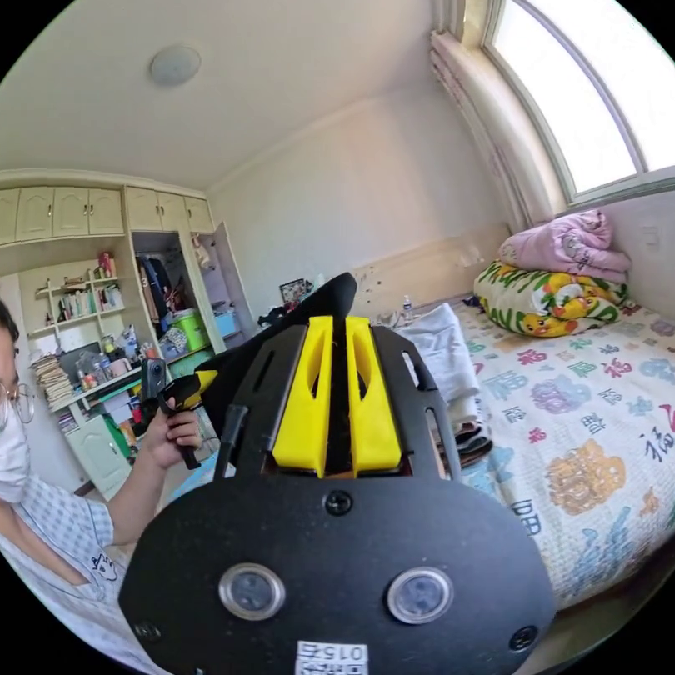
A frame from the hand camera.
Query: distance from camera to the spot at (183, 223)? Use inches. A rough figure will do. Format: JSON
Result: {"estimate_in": 149}
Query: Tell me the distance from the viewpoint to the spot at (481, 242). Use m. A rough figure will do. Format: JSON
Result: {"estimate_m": 3.05}
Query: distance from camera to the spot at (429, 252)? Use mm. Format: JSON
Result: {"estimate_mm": 3375}
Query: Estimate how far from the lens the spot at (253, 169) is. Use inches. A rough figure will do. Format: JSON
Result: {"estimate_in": 154}
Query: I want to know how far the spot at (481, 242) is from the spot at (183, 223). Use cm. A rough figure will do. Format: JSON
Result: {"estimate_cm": 541}
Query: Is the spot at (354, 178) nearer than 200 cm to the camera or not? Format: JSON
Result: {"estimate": false}
